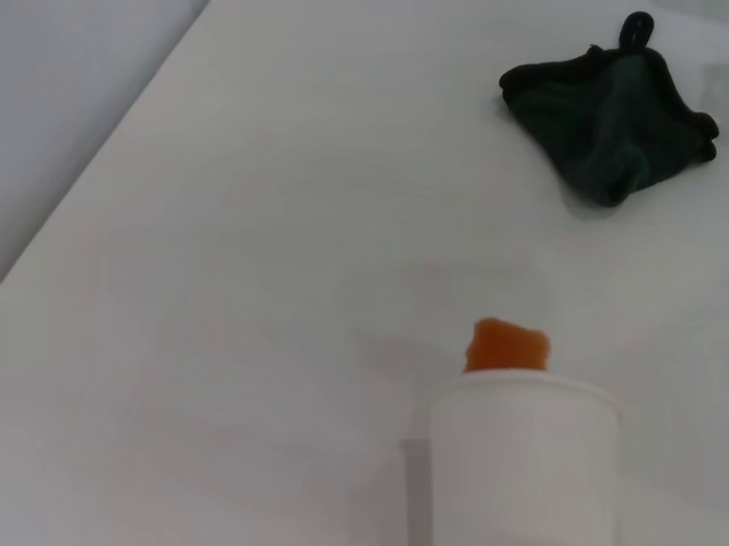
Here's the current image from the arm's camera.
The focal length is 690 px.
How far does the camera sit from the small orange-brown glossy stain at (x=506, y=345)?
0.320 m.
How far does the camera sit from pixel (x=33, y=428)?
0.326 m.
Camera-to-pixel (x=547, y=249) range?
0.353 m.
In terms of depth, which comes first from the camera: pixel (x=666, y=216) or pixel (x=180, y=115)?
Pixel (x=666, y=216).
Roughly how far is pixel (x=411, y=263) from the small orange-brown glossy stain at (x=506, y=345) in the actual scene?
0.068 m.
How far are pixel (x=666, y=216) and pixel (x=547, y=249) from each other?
0.064 m.
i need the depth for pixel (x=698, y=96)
0.412 m.
